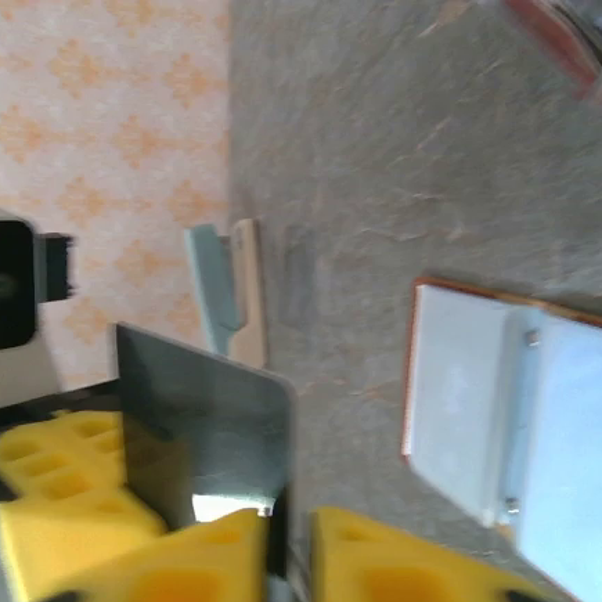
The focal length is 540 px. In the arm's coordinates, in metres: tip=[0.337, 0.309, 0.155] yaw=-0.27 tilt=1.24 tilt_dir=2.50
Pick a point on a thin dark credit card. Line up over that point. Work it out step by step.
Thin dark credit card: pixel (208, 428)
Where the gripper would land: right of the image
Offset right in the image ≈ -0.012 m
Offset up in the image ≈ 0.016 m
Image right, in the arm's axes = (cos(yaw), sin(yaw)) = (cos(-0.27), sin(-0.27)) = (0.964, -0.267)
Image up, in the arm's axes = (-sin(yaw), cos(yaw)) = (0.267, 0.964)
Move = offset right × image right + offset up × image up = -0.012 × (0.964, -0.267) + 0.016 × (0.267, 0.964) = (-0.007, 0.019) m
Goal = tip + move = (0.337, 0.309) + (-0.007, 0.019) = (0.330, 0.328) m
Length of the move = √((-0.007)² + 0.019²) = 0.02025 m
Lined up before the move (within 0.02 m)? 0.02025 ≥ 0.02, so no
